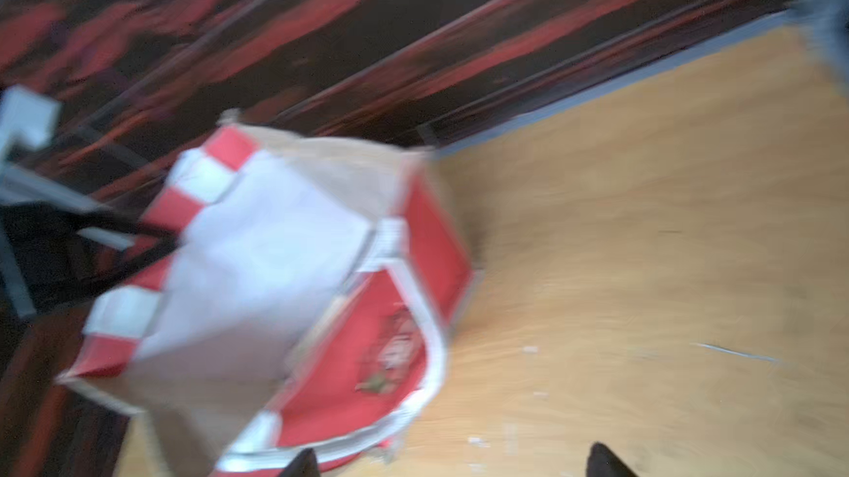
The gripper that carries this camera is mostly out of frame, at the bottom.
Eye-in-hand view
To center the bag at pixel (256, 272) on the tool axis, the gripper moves 18.8 centimeters left and 5.2 centimeters down.
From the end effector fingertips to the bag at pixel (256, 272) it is 30.3 centimeters.
